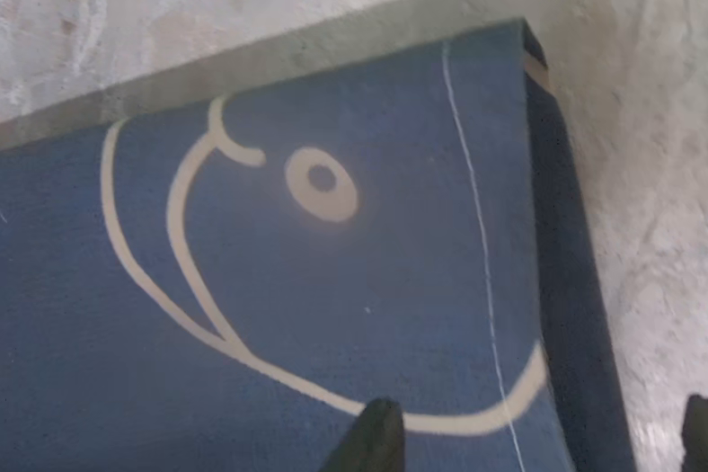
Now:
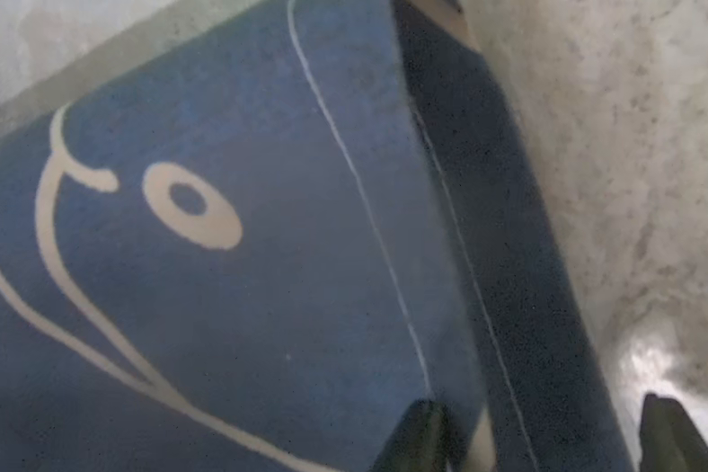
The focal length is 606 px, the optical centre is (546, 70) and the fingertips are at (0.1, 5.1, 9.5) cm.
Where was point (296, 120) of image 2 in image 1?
[435, 129]
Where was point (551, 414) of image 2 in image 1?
[579, 344]
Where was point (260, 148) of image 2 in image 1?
[400, 146]
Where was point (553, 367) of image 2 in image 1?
[576, 318]
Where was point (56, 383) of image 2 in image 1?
[125, 328]
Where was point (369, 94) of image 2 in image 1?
[498, 119]
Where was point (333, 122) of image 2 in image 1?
[463, 133]
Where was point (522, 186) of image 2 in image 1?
[570, 189]
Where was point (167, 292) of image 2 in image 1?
[268, 253]
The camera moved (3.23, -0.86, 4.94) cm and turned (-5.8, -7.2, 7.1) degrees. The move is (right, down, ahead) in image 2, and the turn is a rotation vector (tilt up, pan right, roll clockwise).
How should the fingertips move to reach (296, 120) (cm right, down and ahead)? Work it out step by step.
In image 1: (435, 129)
Lens distortion: small
Corrected for the turn = (435, 129) rotated by (5.8, 7.2, -7.1) degrees = (517, 75)
Parallax in x = 517 − 296 = 221 px
Pixels from centre = 517 − 546 = -29 px
Depth = (focal length × move right − pixels from centre × move ahead) / parallax = (606 × 3.23 − (-29) × 4.94) / 221 = (1957.38 − (-143.26)) / 221 = 2100.64 / 221 = 9.5 cm
Right of the camera = (x − centre x) × depth / focal length = (296 − 546) × 9.5 / 606 = -3.9 cm
Down from the camera = (y − centre y) × depth / focal length = (120 − 70) × 9.5 / 606 = 0.8 cm
From the fingertips = (right, down, depth) − fingertips = (-3.9, 0.8, 9.5) − (0.1, 5.1, 9.5) = (-4.0, -4.3, 0.0) cm
Between the fingers? no
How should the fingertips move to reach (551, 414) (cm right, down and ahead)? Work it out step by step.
In image 1: (579, 344)
Lens distortion: small
Corrected for the turn = (579, 344) rotated by (5.8, 7.2, -7.1) degrees = (683, 267)
Parallax in y = 267 − 414 = -147 px
Pixels from centre = 267 − 70 = 197 px
Depth = (focal length × move down − pixels from centre × move ahead) / parallax = (606 × (-0.86) − 197 × 4.94) / (-147) = (-521.16 − 973.18) / (-147) = -1494.34 / (-147) = 10.2 cm
Right of the camera ≈ 0.1 cm
Down from the camera ≈ 5.4 cm
From the fingertips = (right, down, depth) − fingertips = (0.1, 5.4, 10.2) − (0.1, 5.1, 9.5) = (0.0, 0.3, 0.7) cm
Between the fingers? yes
